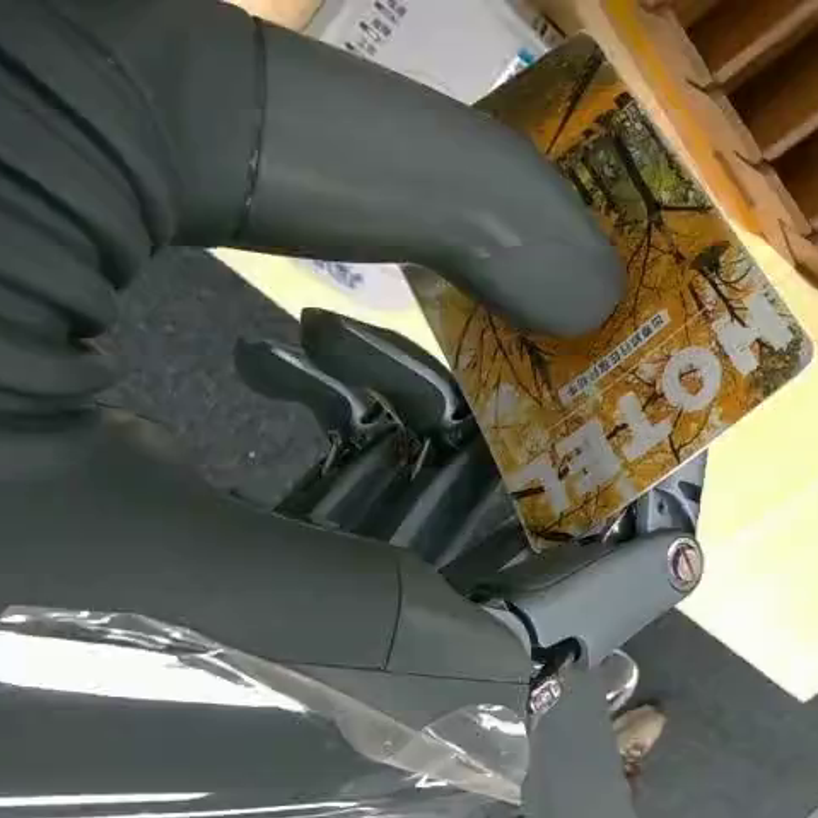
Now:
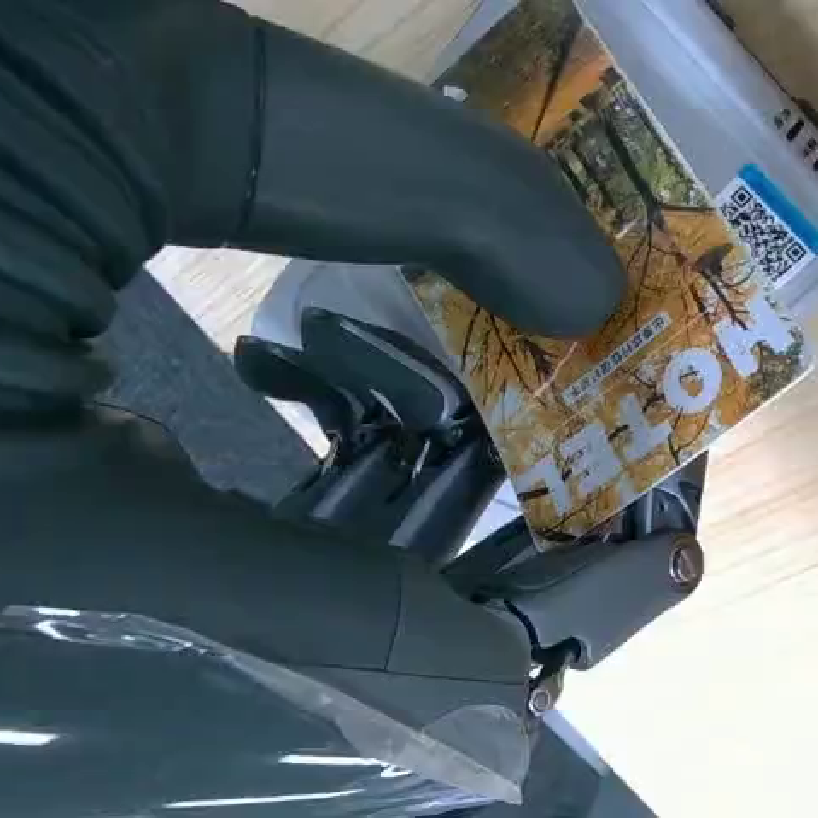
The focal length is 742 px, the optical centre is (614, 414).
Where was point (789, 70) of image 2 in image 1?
out of view
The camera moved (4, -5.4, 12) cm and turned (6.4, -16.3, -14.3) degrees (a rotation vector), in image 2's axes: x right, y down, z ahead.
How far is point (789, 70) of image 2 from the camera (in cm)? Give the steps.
Match in image 1: out of view, so can't triangulate
Depth by eye ~ 16.0 cm
